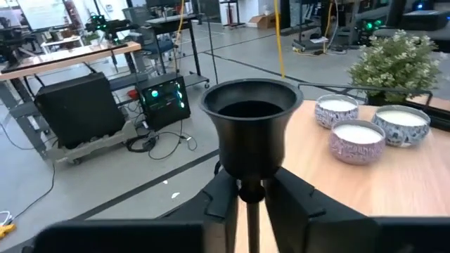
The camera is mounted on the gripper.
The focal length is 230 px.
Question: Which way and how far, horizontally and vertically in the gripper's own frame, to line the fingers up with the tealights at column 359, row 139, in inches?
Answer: Move 5.8 in to the right and 1.9 in down.

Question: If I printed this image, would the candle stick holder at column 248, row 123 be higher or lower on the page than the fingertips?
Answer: The candle stick holder at column 248, row 123 is higher in the image.

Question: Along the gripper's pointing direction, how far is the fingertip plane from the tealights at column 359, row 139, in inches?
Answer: Looks like 6.0 in.

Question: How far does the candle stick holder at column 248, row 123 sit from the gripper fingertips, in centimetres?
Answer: Looks like 4.3 cm.

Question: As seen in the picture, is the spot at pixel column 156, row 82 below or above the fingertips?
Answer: The spot at pixel column 156, row 82 appears above the fingertips in the picture.

